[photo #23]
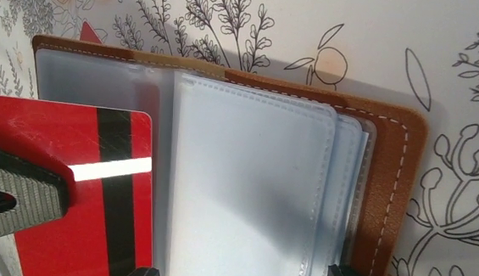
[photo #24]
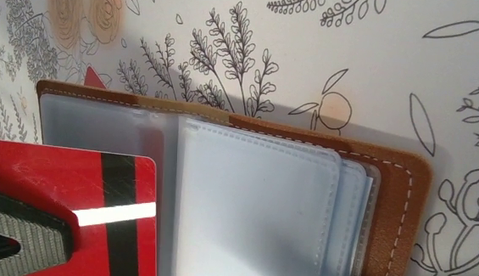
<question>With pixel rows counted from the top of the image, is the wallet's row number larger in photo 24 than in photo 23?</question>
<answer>yes</answer>
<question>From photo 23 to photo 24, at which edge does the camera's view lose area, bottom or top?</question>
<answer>bottom</answer>
